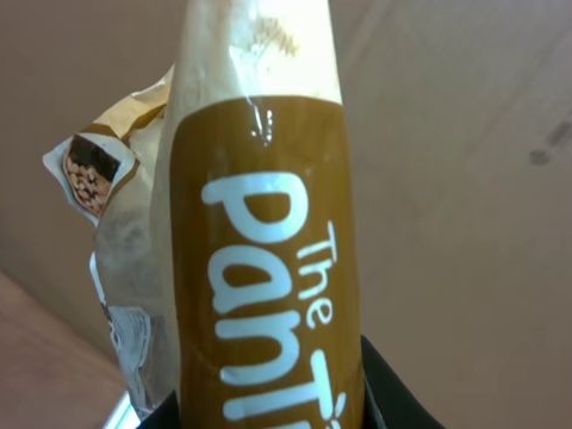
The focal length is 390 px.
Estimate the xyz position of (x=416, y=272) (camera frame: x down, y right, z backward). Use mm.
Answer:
(58, 131, -383)

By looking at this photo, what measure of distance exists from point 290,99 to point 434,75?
323 millimetres

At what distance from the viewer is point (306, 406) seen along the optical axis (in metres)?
0.06

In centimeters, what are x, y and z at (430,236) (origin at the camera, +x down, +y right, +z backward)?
(2.1, 14.1, -37.1)

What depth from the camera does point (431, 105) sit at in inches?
13.59

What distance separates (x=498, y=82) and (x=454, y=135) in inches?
2.16

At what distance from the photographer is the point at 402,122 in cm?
35.7

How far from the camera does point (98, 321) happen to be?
0.57 meters

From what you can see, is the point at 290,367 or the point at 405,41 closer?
the point at 290,367

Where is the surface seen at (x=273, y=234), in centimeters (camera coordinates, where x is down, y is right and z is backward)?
(0.3, -0.2, -6.1)

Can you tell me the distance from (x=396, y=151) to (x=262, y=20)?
0.32 m

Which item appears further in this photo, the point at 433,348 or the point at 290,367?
the point at 433,348

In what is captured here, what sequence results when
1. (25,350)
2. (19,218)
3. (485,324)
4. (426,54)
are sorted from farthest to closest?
1. (19,218)
2. (25,350)
3. (485,324)
4. (426,54)

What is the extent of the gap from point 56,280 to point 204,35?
2.041 feet

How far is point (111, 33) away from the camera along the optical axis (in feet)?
1.47

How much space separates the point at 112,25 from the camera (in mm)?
445

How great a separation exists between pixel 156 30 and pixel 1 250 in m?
0.44

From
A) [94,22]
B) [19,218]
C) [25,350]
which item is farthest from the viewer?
[19,218]

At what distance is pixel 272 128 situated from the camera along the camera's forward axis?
62 millimetres

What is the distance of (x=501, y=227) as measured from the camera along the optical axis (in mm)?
346

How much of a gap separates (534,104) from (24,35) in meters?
0.59

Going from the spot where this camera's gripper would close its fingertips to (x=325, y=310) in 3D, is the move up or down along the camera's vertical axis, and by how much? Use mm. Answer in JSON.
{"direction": "up", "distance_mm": 18}

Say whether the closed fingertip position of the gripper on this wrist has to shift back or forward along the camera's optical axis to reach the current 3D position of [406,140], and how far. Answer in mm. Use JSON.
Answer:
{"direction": "forward", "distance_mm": 264}

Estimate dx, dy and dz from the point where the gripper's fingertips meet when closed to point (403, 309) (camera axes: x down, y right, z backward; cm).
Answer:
(6.4, 11.9, -30.2)

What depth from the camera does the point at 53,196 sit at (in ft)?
1.77

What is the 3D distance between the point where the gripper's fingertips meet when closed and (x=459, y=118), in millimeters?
312

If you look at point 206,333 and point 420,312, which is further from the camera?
point 420,312
